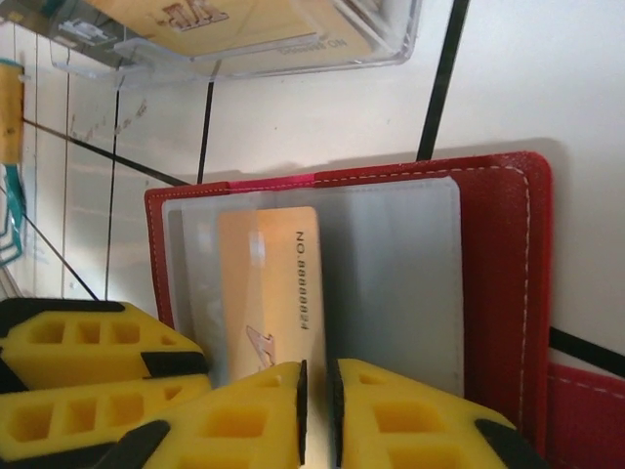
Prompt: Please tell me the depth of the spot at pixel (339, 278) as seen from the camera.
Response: 4.0 inches

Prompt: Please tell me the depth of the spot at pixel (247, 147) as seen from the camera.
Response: 5.5 inches

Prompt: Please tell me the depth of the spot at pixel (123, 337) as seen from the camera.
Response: 5.6 inches

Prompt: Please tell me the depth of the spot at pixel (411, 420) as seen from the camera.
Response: 2.8 inches

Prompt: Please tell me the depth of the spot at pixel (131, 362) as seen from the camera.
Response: 5.2 inches

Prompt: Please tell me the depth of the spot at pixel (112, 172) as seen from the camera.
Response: 9.1 inches

